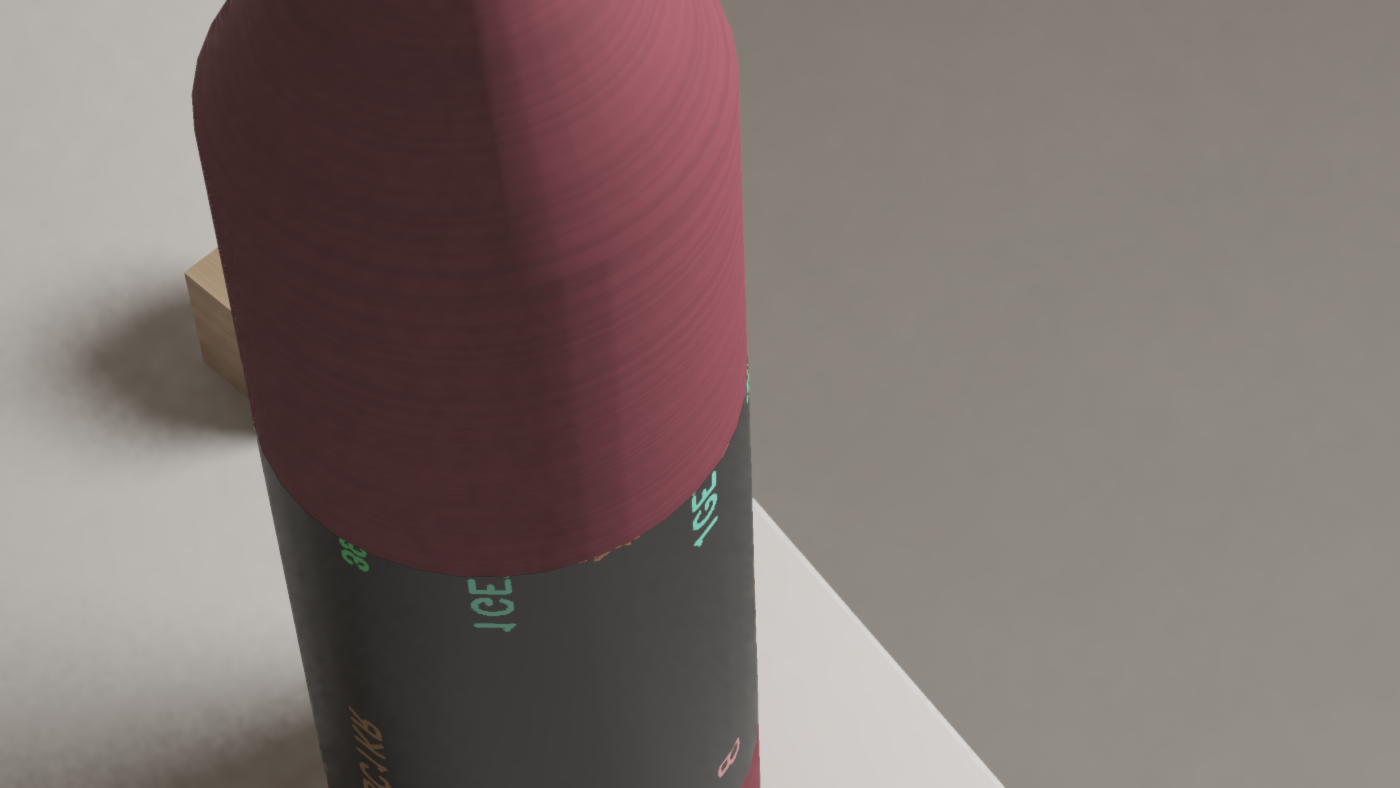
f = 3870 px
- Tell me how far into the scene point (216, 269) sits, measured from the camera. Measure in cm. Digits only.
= 85.6
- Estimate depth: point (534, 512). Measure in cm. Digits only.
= 64.4
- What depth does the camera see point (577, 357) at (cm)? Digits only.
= 61.4
